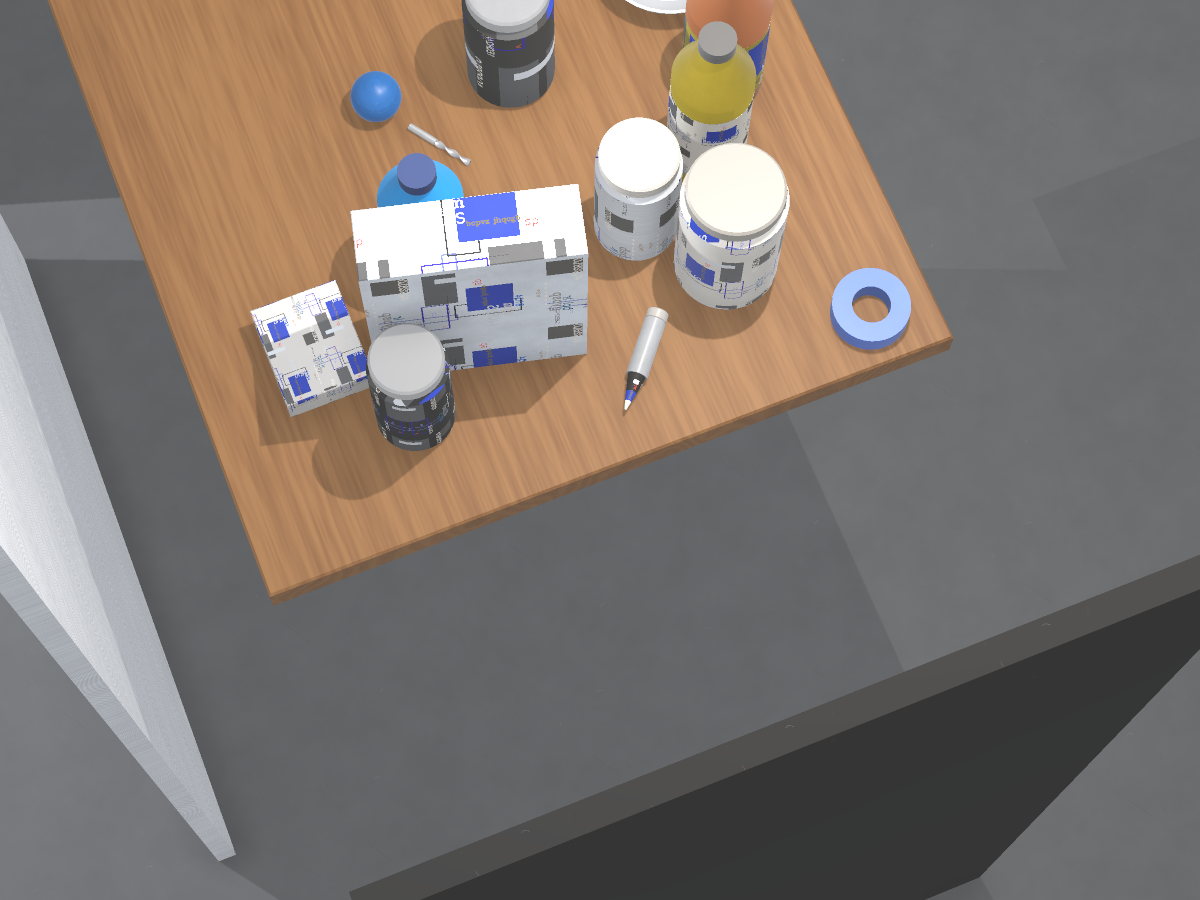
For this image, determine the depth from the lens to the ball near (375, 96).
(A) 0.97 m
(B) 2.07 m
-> B
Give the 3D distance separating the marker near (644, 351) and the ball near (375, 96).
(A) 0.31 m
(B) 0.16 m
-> A
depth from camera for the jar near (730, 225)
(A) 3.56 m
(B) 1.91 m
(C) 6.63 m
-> B
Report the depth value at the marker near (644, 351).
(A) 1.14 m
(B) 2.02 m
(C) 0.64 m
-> B
